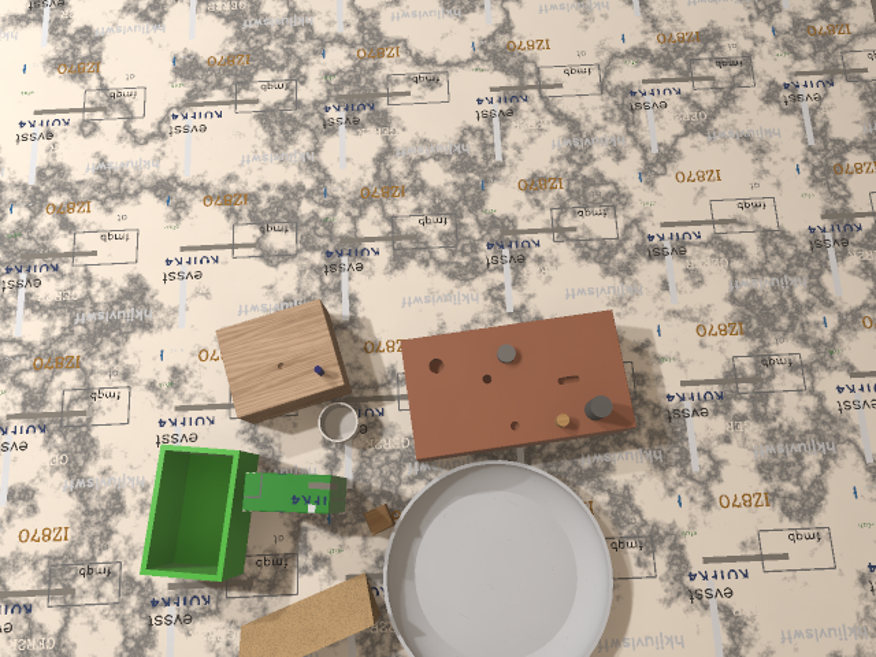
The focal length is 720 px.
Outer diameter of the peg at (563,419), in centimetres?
1 cm

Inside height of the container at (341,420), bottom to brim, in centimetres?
2 cm

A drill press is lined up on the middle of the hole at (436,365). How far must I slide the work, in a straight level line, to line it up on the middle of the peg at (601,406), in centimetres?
15 cm

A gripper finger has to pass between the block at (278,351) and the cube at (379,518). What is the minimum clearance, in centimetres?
11 cm

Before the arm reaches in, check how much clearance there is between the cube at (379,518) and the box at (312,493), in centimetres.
2 cm

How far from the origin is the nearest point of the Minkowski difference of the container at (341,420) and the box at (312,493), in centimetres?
3 cm

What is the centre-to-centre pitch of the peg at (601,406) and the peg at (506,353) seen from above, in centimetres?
10 cm

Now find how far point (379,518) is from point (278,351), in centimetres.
18 cm

